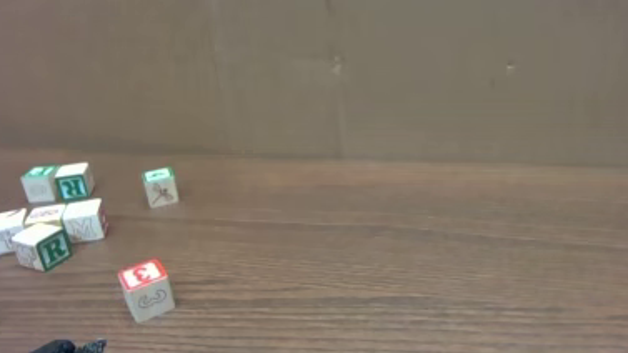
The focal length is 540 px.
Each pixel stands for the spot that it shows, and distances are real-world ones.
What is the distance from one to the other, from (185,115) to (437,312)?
44.5 cm

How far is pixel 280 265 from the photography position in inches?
18.18

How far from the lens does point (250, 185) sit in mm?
614

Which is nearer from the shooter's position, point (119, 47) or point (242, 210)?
point (242, 210)

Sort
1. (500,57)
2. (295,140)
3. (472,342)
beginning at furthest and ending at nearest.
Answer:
1. (295,140)
2. (500,57)
3. (472,342)

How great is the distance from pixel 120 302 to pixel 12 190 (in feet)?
1.012

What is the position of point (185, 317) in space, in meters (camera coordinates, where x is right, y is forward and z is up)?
(-0.094, 0.414, -0.105)

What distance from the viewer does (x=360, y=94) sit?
617 mm

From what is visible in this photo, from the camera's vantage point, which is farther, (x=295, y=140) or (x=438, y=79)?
(x=295, y=140)

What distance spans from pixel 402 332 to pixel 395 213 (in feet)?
0.548

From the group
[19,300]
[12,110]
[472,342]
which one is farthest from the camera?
[12,110]

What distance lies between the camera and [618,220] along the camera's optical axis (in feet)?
1.535

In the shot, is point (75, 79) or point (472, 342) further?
point (75, 79)

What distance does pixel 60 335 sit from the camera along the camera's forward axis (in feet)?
1.354

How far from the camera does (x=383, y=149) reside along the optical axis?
637 millimetres

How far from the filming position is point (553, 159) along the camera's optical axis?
0.577m

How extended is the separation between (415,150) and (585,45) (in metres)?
0.214

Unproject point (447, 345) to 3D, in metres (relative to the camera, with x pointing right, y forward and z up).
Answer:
(0.090, 0.354, -0.113)

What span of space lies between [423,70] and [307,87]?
0.138 m

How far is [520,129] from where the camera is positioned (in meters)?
0.575

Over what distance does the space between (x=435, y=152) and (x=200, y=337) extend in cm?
34.7

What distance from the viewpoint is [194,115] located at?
2.309 feet

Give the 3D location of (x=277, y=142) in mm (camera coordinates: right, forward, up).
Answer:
(-43, 679, 42)
